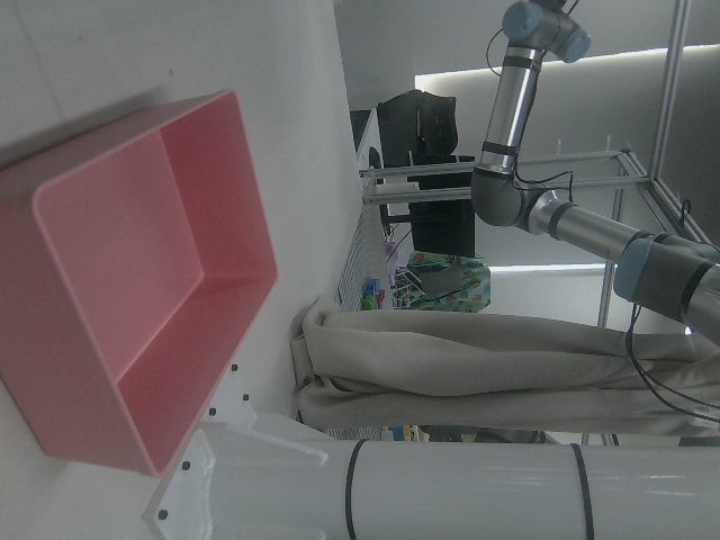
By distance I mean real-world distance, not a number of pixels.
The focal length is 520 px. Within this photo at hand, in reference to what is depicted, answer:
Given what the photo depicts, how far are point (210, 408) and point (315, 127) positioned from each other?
30.71 inches

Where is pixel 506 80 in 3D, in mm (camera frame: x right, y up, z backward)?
(315, 410, -1137)

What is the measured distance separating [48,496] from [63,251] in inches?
7.98

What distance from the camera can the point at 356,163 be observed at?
168.9cm

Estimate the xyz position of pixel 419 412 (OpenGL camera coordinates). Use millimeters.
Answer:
(106, -272, -973)

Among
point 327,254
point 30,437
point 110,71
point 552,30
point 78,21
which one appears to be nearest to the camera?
point 30,437

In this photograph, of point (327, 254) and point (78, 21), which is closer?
point (78, 21)

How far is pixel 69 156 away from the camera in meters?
0.37

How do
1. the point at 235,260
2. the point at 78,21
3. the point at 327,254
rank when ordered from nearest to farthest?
the point at 78,21 < the point at 235,260 < the point at 327,254

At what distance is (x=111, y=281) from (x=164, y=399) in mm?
128

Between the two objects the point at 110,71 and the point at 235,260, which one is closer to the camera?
the point at 110,71

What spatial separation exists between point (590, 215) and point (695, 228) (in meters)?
0.38

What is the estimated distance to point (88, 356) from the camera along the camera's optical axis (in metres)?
0.35

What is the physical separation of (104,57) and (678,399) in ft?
3.31

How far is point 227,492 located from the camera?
63.6cm

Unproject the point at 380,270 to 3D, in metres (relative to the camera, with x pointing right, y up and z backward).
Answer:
(0.074, -0.012, -2.107)

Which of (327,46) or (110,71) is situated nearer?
(110,71)

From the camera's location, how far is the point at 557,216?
3.924 feet

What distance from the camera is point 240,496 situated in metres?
0.63

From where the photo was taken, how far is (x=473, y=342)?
40.53 inches

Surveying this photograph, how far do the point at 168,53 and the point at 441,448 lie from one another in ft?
1.91

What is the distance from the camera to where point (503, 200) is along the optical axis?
121.1cm

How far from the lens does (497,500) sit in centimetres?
57.8
